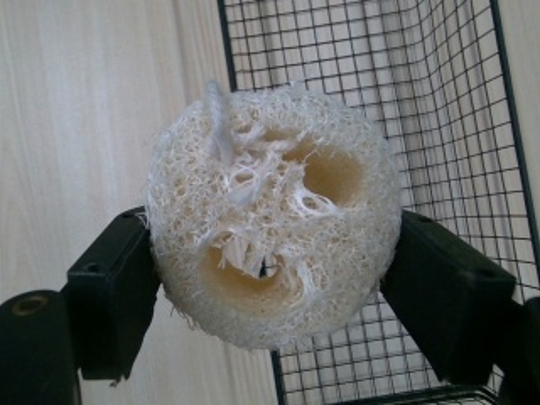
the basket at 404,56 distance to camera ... 27.0 centimeters
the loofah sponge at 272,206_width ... 4.9 centimeters
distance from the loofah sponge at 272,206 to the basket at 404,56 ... 25.8 centimeters
